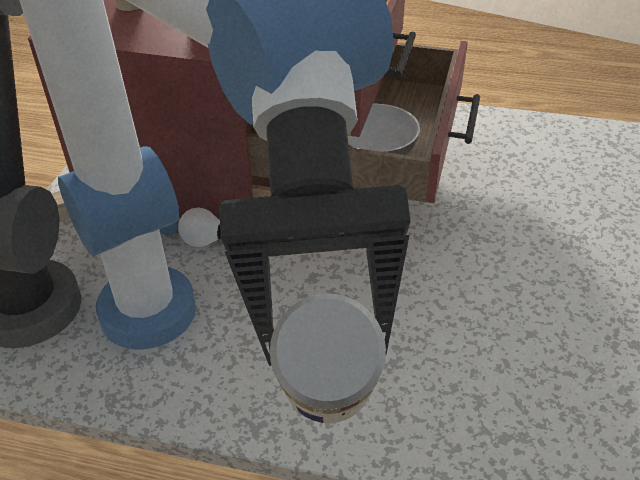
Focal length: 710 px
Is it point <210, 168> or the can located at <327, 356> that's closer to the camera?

the can located at <327, 356>

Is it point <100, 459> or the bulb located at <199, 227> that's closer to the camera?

the bulb located at <199, 227>

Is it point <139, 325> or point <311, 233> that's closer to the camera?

point <311, 233>

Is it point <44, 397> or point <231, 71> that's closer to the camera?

point <231, 71>

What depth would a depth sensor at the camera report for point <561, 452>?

800 mm

